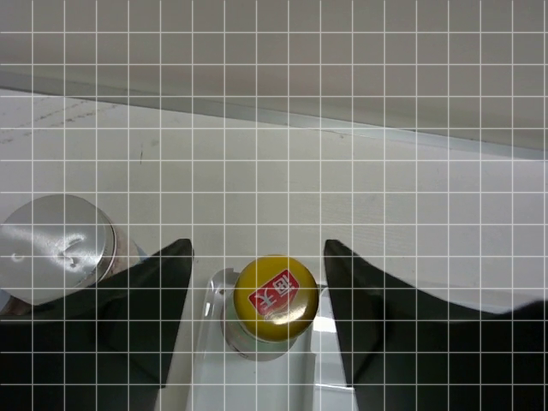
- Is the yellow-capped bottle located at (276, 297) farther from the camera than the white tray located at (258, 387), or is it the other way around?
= white tray
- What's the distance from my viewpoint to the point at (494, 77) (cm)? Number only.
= 33.4
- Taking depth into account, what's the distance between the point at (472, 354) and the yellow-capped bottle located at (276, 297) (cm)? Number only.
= 8.5
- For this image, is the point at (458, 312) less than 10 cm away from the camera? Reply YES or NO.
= YES
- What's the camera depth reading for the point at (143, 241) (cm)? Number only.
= 32.6
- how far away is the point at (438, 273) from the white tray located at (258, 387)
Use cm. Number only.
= 20.9
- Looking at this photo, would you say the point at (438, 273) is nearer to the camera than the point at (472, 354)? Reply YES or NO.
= NO
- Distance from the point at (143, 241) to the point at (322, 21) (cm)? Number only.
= 26.5
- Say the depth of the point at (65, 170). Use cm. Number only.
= 35.0
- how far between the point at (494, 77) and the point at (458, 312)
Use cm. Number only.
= 36.4
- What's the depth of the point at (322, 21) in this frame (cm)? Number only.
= 30.0
